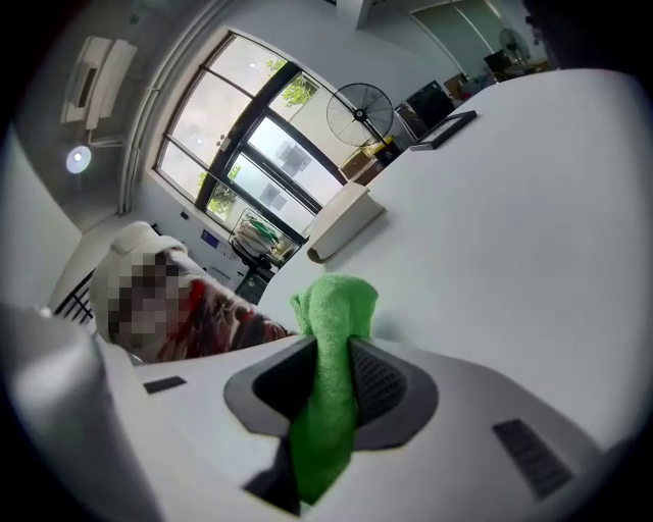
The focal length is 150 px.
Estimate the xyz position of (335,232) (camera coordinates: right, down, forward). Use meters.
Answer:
(0.005, -0.045, 0.265)

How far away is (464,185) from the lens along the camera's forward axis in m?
0.159

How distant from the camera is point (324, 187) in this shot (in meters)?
2.844

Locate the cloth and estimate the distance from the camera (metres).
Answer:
(334, 307), 0.109 metres

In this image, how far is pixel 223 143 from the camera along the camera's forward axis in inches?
84.69

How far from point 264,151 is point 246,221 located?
4.587 ft

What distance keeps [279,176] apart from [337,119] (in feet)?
4.944

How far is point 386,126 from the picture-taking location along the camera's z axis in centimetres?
146.0

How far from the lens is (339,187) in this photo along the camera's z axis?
2.849 metres

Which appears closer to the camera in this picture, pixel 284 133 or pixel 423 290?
pixel 423 290

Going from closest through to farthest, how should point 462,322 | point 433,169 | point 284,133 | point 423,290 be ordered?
point 462,322, point 423,290, point 433,169, point 284,133

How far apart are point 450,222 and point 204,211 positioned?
425.1cm

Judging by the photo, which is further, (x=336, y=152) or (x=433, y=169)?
(x=336, y=152)

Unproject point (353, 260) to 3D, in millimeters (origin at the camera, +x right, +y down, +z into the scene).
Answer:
(34, 3, 245)

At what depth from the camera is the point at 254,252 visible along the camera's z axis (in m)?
2.871

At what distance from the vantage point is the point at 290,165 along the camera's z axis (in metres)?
2.579

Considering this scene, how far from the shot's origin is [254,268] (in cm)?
321.5

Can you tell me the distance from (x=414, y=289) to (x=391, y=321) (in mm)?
40
